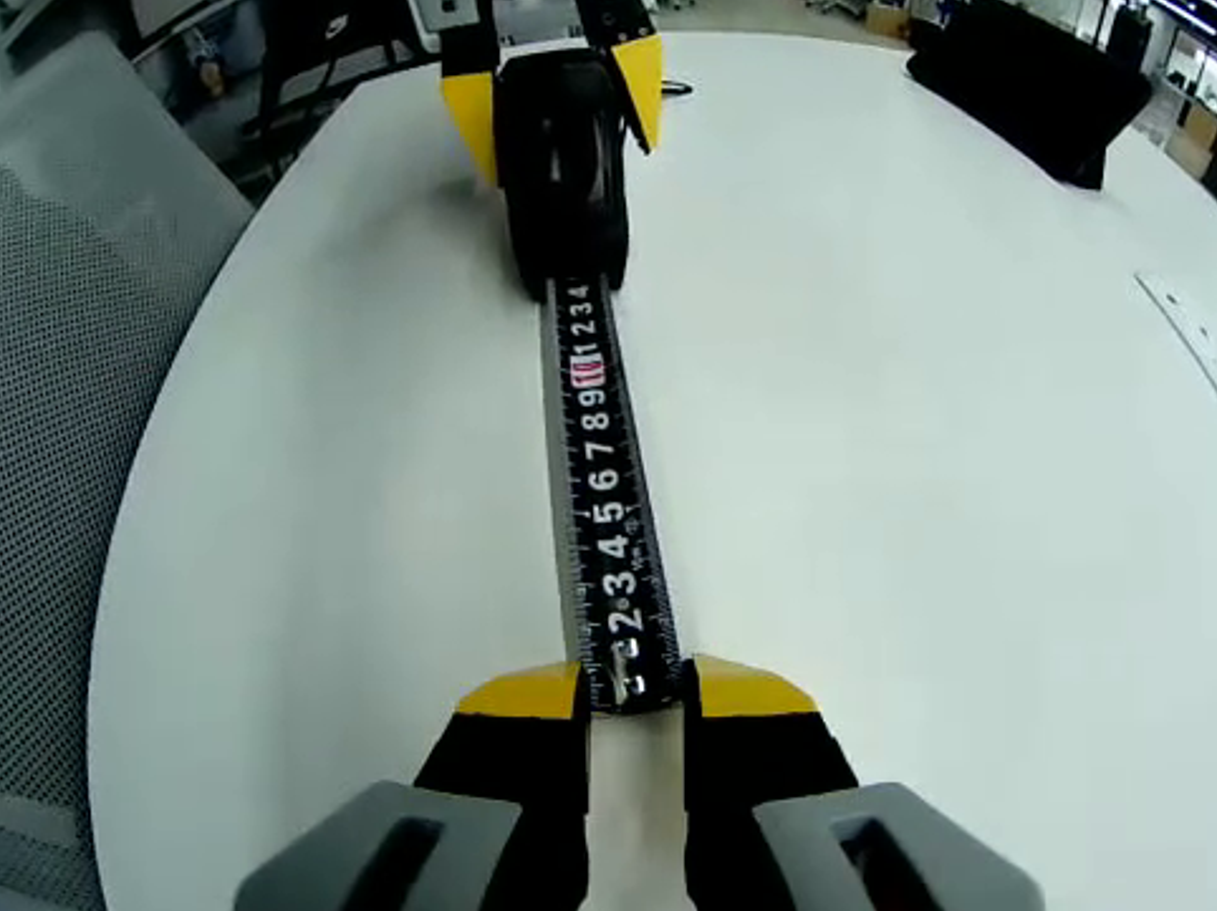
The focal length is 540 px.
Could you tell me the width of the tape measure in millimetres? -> 25
